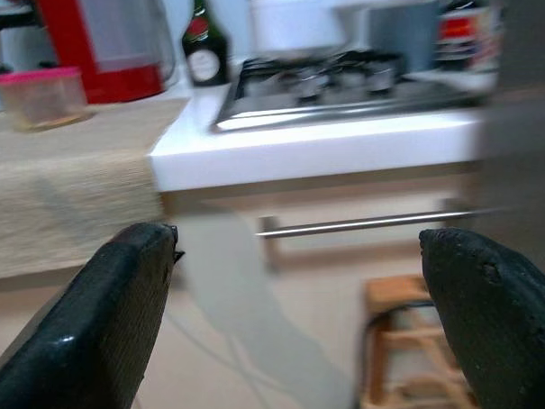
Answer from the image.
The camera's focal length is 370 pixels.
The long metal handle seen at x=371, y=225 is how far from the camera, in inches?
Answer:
~13.4in
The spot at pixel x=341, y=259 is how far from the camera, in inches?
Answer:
~14.7in
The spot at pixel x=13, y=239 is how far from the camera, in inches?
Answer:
~12.7in
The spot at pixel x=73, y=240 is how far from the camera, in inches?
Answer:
~12.8in
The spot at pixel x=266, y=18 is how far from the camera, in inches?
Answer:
~22.8in
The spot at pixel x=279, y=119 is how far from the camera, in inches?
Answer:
~13.4in
